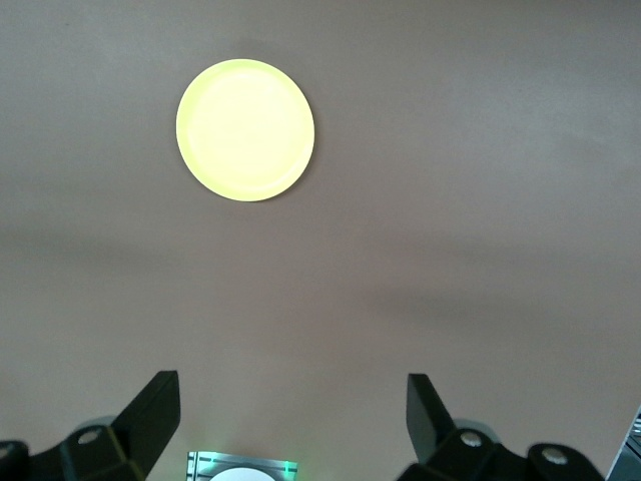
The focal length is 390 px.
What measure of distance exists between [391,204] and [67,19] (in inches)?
19.45

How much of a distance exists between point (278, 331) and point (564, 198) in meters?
0.479

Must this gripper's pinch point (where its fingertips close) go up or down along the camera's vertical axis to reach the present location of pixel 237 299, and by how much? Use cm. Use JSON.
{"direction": "down", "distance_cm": 2.9}

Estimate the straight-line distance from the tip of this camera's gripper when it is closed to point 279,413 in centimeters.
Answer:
55.3

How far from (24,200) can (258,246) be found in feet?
1.130

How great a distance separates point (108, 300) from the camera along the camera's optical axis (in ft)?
1.970

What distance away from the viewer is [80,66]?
511 millimetres

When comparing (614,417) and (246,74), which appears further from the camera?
(614,417)

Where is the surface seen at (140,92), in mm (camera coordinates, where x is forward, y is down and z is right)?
(522, -203, -247)

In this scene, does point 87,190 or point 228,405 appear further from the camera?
point 228,405

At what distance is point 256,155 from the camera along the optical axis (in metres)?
0.544

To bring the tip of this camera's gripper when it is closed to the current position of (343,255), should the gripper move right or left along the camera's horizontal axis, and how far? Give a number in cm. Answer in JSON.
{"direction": "right", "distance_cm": 4.1}

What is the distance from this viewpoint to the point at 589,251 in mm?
593

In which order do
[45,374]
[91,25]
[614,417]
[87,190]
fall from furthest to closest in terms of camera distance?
[614,417], [45,374], [87,190], [91,25]

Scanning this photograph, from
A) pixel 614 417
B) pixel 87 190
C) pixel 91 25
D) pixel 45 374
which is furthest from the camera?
pixel 614 417

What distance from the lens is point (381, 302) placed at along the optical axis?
23.98 inches

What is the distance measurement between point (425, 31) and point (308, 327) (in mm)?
456

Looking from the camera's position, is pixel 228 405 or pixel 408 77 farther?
pixel 228 405

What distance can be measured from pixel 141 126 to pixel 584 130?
24.53 inches

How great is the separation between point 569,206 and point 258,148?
466mm

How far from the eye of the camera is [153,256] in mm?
583

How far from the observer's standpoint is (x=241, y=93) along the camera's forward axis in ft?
1.713

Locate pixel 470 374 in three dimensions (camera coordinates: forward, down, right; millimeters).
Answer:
(647, 222, 247)

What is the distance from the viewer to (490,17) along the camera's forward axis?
0.505 metres

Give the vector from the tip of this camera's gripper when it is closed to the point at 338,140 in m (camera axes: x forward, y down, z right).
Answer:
(0.380, -0.202, 0.032)

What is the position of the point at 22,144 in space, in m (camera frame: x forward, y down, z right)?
(0.536, -0.136, -0.420)

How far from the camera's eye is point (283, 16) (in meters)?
0.500
